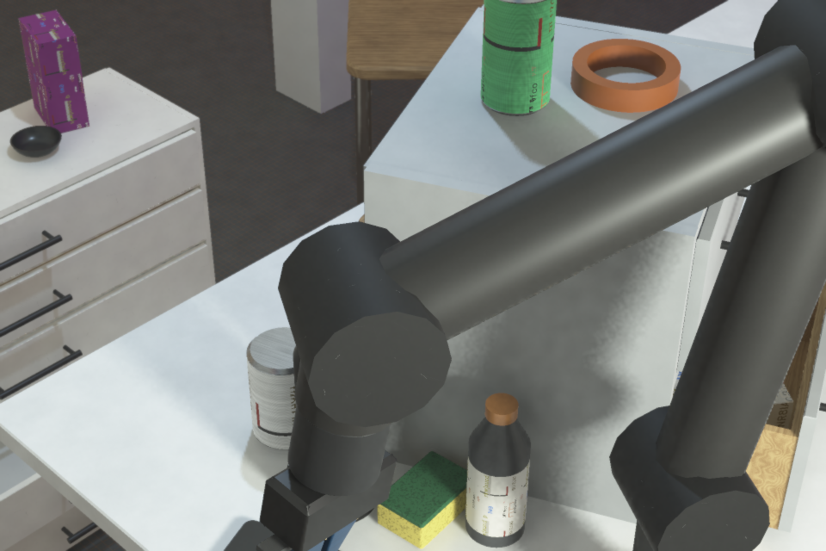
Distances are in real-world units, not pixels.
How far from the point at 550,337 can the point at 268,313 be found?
465 millimetres

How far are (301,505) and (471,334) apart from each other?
372 millimetres

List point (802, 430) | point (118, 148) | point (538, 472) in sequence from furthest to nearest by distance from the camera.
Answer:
point (118, 148) → point (538, 472) → point (802, 430)

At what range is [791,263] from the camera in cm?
99.5

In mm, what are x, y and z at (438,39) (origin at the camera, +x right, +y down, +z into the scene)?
(52, -484, 2923)

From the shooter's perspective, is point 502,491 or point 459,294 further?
point 502,491

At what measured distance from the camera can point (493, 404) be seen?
1.30 metres

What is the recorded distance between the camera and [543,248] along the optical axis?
923 millimetres

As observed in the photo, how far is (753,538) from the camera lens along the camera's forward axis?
1137mm

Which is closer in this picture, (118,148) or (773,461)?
(773,461)

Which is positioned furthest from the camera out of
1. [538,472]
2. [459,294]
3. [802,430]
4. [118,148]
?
[118,148]

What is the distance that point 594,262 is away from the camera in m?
0.95

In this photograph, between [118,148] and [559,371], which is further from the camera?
[118,148]

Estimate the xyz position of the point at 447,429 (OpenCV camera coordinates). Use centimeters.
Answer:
(3.4, 15.2, 141.2)

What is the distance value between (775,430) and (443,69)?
1.548ft

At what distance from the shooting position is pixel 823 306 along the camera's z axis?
145.5 centimetres

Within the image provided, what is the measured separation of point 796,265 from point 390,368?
299mm

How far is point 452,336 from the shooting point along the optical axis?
3.131 feet

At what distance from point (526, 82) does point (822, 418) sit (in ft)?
1.67

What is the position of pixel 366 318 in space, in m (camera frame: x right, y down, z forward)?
(-0.029, 0.027, 0.894)

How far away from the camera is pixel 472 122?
4.376ft

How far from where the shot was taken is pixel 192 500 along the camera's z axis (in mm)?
1420

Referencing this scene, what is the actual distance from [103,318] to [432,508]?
3.926 ft
